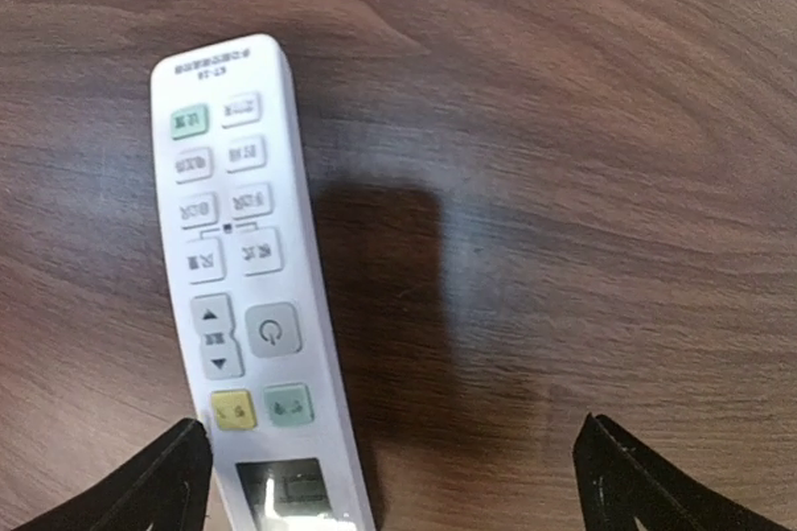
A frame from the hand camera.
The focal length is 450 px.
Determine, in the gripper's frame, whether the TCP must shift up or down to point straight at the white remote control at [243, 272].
up
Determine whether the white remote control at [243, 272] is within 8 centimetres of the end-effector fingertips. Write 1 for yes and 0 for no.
1
